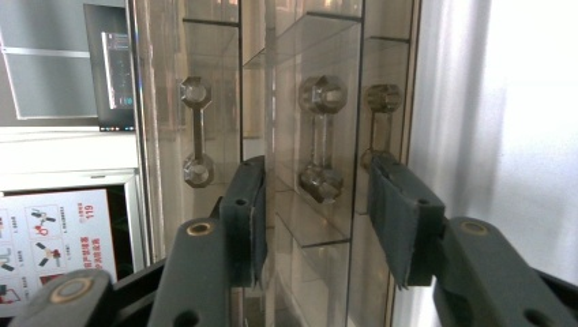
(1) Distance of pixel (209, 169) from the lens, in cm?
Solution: 8.5 centimeters
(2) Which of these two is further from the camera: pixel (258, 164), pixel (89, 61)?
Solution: pixel (89, 61)
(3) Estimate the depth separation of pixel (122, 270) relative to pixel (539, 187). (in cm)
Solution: 113.8 centimeters
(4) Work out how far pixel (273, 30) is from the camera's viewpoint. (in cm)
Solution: 8.4 centimeters
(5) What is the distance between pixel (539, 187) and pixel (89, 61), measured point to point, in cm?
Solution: 181.4 centimeters
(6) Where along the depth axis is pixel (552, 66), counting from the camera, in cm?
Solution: 7.5 centimeters
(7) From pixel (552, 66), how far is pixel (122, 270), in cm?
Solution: 145.0 centimeters
